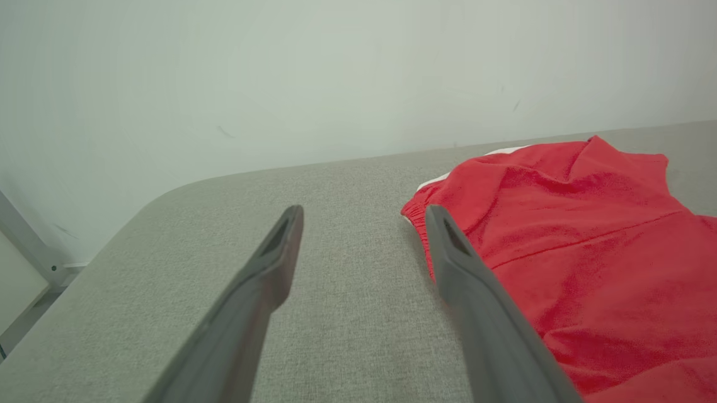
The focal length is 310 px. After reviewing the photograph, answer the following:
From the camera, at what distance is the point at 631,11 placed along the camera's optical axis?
1.617 feet

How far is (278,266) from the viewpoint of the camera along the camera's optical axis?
82 millimetres

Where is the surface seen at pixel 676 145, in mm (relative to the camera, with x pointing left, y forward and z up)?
(-398, 367, 69)

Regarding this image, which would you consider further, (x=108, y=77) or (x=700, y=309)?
(x=108, y=77)

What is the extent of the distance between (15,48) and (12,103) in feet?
0.340

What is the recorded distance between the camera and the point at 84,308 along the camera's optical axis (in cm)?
26.7

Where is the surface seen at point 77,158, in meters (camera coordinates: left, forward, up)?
(0.546, 0.580, 0.083)

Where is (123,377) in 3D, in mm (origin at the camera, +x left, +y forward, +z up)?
(156, 205, -117)

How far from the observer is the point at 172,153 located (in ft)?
1.923

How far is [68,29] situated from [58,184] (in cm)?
31.2

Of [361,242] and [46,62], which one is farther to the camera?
[46,62]

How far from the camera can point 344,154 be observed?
0.605 m

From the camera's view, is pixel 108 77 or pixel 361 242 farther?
pixel 108 77

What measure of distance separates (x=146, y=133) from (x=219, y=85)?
0.574 ft

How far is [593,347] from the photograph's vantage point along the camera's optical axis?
0.568ft

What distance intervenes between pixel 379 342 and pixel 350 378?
2.7cm

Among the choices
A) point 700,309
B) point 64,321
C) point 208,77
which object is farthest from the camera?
point 208,77

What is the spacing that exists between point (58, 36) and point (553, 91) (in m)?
0.871

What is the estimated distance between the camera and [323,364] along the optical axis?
0.638ft

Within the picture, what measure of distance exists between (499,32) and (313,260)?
1.637 feet

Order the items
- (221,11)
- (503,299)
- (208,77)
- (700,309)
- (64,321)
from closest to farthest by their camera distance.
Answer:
(503,299) → (700,309) → (64,321) → (221,11) → (208,77)

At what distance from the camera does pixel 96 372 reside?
212 millimetres

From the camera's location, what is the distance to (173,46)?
1.609 ft
